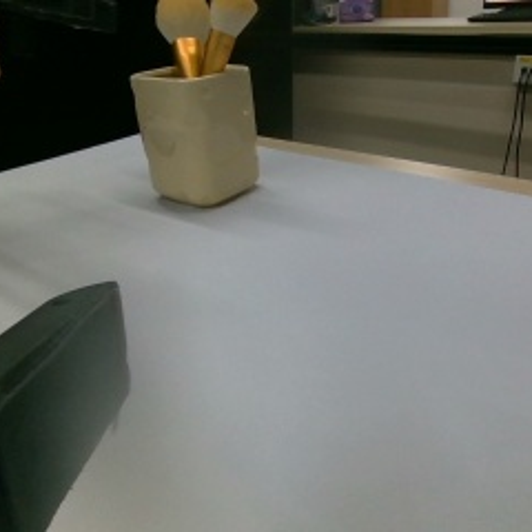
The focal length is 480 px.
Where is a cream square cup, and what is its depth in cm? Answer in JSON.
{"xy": [198, 109], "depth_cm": 37.9}
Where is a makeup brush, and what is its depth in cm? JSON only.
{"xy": [220, 43], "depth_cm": 39.4}
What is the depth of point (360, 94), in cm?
160.7
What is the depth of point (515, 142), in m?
1.41
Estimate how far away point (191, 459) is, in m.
0.19
